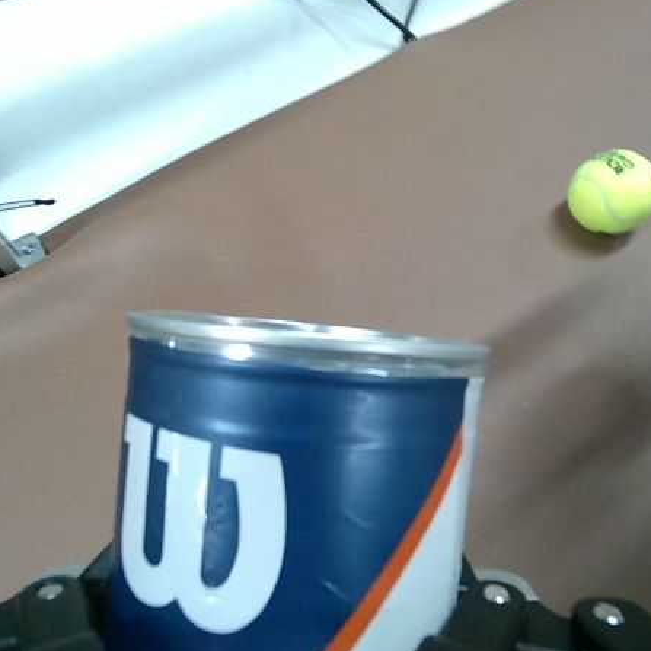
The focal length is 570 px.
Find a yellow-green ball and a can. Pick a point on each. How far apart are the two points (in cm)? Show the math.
Yellow-green ball: pixel (615, 190), depth ≈ 44.5 cm
Can: pixel (297, 455), depth ≈ 9.0 cm
Gap across the image ≈ 27.1 cm
Depth gap = 44.5 - 9.0 = 35.5 cm
Total distance = √(gap across the image² + depth gap²) = √(27.1² + 35.5²) = 44.7 cm
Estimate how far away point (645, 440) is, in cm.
40.9
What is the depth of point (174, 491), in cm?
9.4
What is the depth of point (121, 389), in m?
0.449
